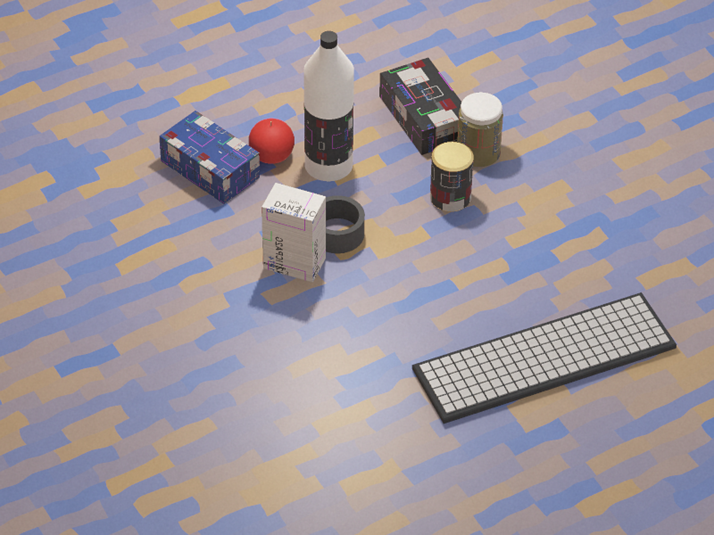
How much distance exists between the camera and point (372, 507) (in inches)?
154.45

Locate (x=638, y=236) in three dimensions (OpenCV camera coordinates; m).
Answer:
(0.500, -0.055, 4.337)

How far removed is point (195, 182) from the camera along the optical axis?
4.410 meters

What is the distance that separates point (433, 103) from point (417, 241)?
0.297 metres

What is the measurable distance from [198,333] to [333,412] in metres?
0.289

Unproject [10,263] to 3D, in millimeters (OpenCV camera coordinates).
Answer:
(-607, -7, 4279)

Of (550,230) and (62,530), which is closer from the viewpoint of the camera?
(62,530)

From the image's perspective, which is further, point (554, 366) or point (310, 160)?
point (310, 160)

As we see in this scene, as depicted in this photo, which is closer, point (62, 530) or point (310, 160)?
point (62, 530)

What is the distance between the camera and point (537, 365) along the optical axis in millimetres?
4113

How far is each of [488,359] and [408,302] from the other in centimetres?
19.4

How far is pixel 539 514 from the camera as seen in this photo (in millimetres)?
3917

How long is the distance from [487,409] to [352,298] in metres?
0.334

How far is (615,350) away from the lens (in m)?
4.132

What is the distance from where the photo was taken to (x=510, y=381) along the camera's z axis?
4.084m

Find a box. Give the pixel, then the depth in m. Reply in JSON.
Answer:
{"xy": [210, 157], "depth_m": 4.371}

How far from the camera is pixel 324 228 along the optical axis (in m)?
4.230

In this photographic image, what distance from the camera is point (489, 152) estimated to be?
442.2cm
